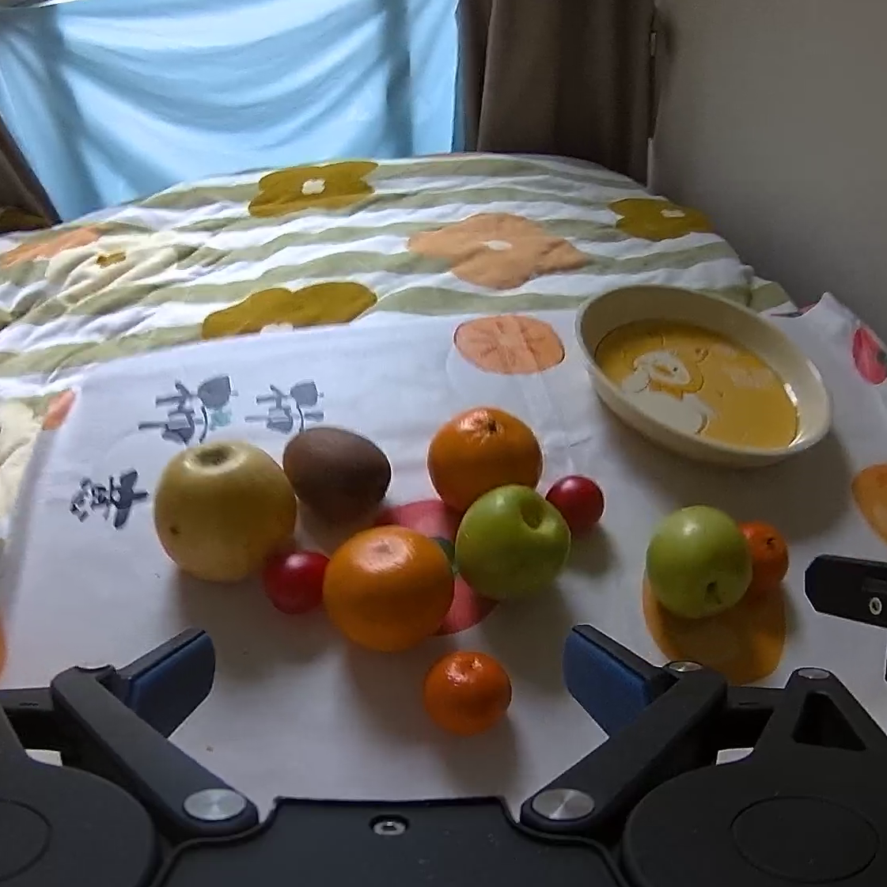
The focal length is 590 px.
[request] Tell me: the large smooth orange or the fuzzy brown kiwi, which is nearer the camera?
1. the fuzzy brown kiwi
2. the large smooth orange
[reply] 2. the large smooth orange
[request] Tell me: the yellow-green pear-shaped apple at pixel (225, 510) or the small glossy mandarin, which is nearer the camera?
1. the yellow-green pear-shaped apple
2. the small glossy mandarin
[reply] 2. the small glossy mandarin
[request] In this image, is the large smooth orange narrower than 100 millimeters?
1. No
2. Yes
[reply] 2. Yes
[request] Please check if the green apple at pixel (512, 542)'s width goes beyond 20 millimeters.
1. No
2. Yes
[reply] 2. Yes
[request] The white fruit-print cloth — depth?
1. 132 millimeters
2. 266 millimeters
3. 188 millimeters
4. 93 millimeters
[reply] 2. 266 millimeters
